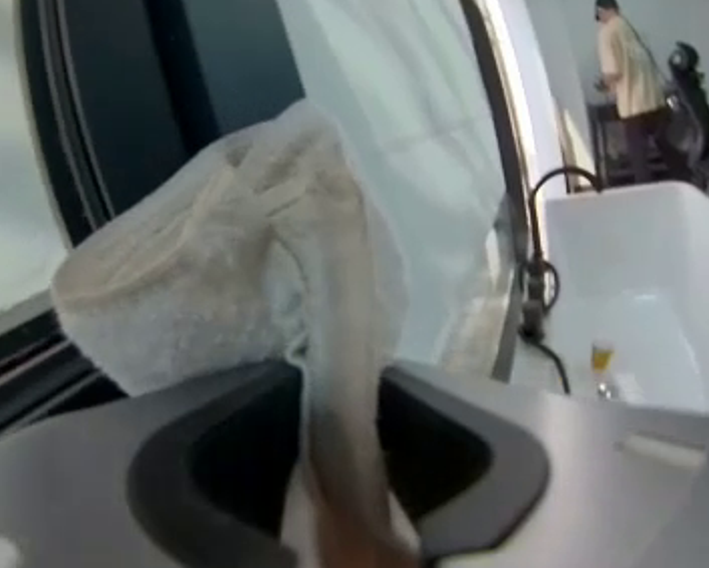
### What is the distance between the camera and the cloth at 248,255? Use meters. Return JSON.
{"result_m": 0.092}

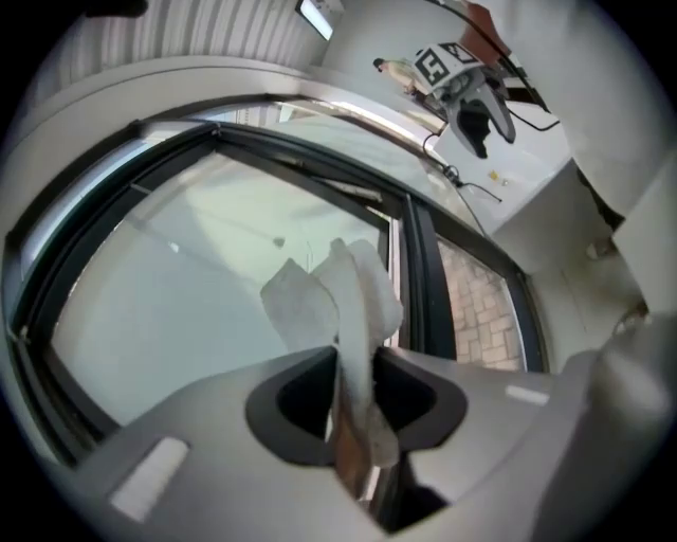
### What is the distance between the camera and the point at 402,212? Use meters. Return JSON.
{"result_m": 0.464}

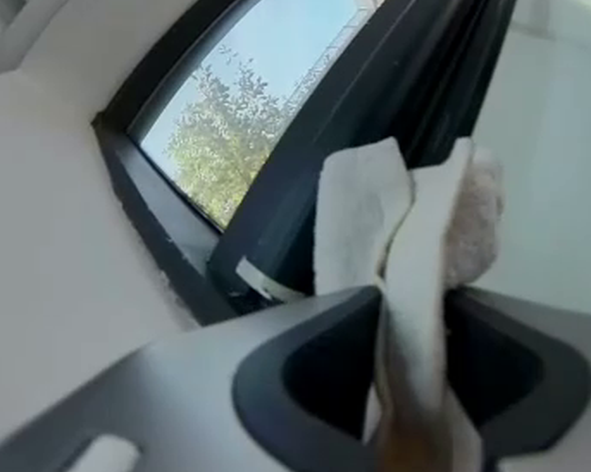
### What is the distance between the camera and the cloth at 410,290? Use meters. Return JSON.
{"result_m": 0.095}

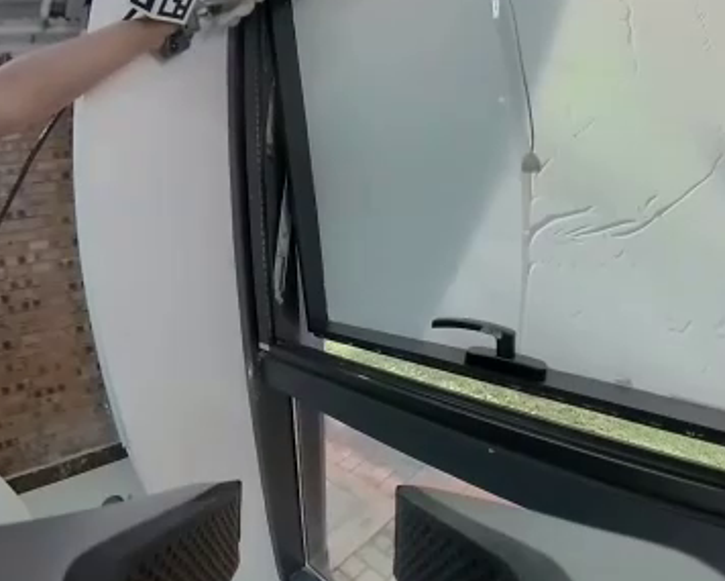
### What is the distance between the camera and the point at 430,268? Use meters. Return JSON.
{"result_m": 0.470}

